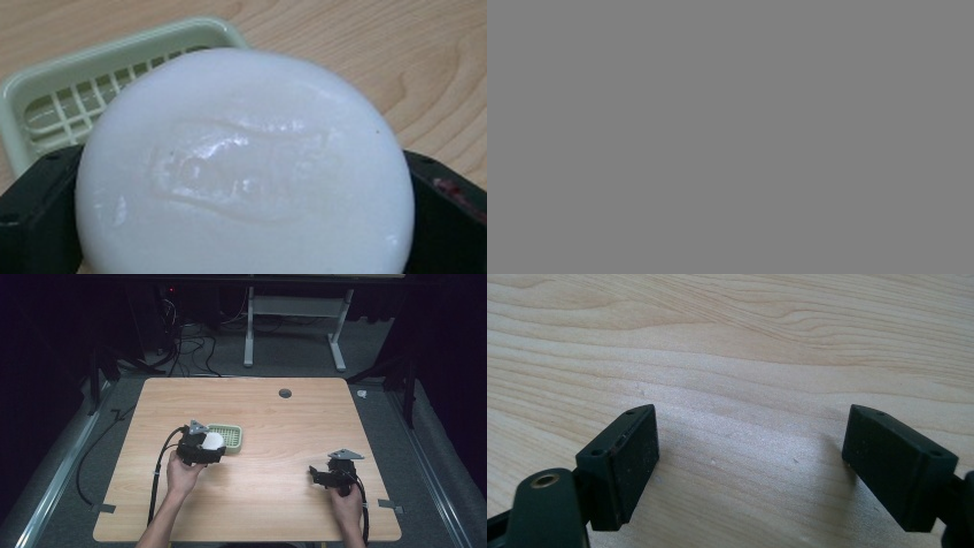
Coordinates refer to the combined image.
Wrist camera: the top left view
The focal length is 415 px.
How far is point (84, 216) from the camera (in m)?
0.074
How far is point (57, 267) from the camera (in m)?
0.075
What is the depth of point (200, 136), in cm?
7.5
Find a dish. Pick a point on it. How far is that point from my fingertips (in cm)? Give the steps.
Where the fingertips would meet: at (227, 176), depth ≈ 11.4 cm
Dish: at (65, 101), depth ≈ 19.6 cm
Ahead = object depth - fingertip depth = 19.6 - 11.4 = 8.2 cm
Right of the fingertips ≈ -7.0 cm
Down from the fingertips ≈ -3.0 cm
Total distance = √(ahead² + right² + down²) = √(8.2² + (-7.0)² + (-3.0)²) = 11.2 cm
